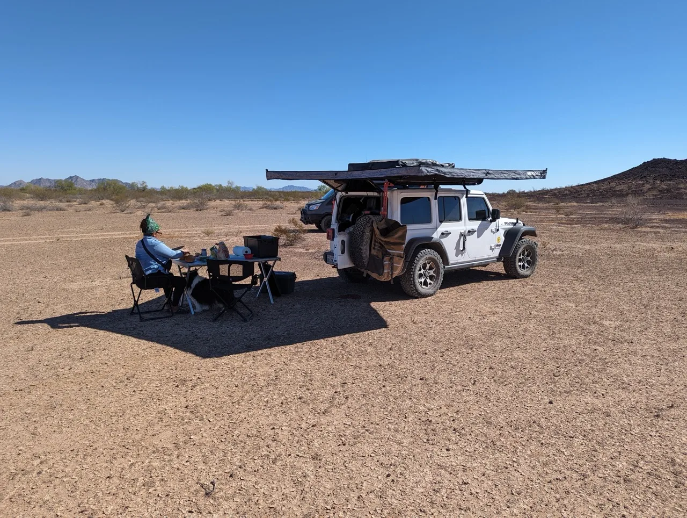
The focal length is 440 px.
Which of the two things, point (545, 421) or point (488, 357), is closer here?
point (545, 421)

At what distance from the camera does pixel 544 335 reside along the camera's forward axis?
5715 mm

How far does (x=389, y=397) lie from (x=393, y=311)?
111 inches

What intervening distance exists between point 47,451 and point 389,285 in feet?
20.4

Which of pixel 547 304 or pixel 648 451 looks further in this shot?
pixel 547 304

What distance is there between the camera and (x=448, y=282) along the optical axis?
8.88m

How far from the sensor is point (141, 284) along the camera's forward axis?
6.16 m

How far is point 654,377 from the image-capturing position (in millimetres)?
4445

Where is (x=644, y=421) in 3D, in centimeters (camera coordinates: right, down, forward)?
(247, 133, 364)

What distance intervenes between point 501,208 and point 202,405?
3671 cm

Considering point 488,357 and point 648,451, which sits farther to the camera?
point 488,357

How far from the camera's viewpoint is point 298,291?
8297mm

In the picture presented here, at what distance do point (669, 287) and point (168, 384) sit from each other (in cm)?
861

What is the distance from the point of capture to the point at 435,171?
19.1 feet

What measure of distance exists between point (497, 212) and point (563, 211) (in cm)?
2814

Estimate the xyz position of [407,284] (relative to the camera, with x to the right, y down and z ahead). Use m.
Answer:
(1.06, 0.42, 7.37)

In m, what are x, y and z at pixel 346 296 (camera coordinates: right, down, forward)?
(0.06, 0.66, 7.84)

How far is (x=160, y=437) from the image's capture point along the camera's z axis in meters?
3.45

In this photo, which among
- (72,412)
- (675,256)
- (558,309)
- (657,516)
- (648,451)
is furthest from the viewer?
(675,256)

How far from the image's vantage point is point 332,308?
23.1 feet

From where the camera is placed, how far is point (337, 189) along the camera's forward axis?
778 cm

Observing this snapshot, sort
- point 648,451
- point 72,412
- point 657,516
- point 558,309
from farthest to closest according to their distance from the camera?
point 558,309, point 72,412, point 648,451, point 657,516

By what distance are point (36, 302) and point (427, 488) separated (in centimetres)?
735
